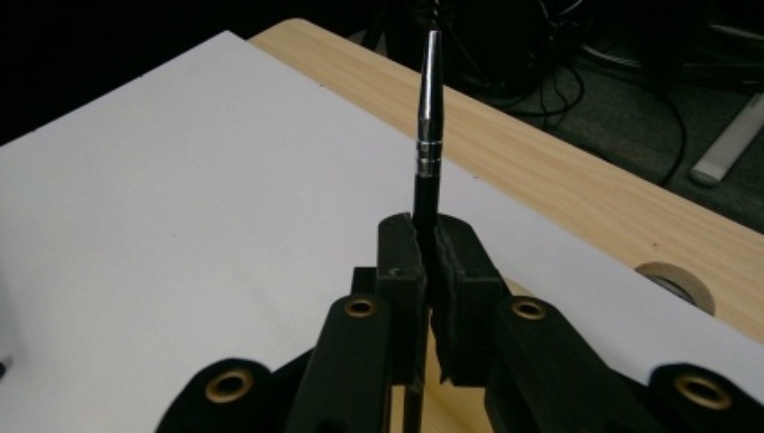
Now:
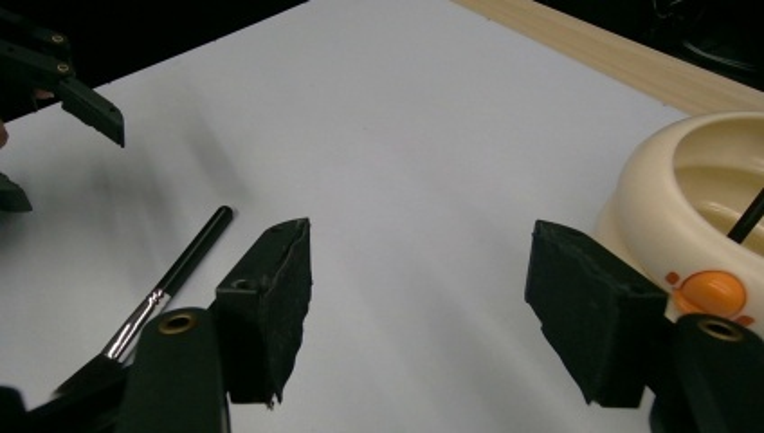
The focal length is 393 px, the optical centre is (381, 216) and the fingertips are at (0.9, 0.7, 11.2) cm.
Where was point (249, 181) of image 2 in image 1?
[30, 332]
